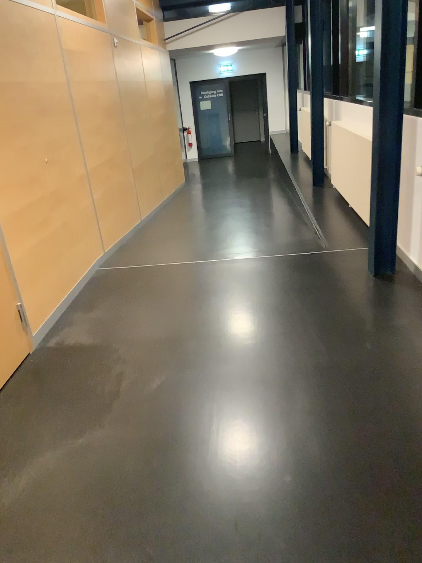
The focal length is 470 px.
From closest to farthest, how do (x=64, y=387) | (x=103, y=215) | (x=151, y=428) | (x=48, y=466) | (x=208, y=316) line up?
(x=48, y=466) < (x=151, y=428) < (x=64, y=387) < (x=208, y=316) < (x=103, y=215)

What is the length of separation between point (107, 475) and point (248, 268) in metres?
2.23

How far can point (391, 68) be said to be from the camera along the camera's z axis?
2914 mm

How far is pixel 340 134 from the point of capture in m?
4.95

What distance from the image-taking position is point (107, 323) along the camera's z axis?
3.15m

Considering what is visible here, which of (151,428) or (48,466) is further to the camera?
(151,428)

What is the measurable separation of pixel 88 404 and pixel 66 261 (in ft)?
4.85

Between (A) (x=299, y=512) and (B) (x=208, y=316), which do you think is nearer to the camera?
(A) (x=299, y=512)

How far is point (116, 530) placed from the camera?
5.37 ft

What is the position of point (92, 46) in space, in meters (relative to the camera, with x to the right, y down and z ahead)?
(-1.15, -2.23, 4.56)

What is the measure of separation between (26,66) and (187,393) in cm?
238

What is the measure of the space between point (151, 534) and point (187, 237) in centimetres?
346

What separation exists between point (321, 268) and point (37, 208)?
212cm

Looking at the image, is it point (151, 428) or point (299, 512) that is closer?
point (299, 512)

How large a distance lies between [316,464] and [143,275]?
2439mm

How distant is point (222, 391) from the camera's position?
2.33 metres

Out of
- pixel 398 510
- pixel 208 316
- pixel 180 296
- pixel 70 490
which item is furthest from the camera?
pixel 180 296

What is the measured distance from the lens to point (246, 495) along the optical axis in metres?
1.72

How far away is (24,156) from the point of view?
2.95 m

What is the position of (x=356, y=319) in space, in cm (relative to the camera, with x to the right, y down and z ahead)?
(89, 26, 283)

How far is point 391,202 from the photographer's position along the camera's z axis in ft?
10.6

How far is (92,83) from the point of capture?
447 centimetres

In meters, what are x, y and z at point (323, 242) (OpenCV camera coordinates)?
(1.03, -0.30, 4.25)
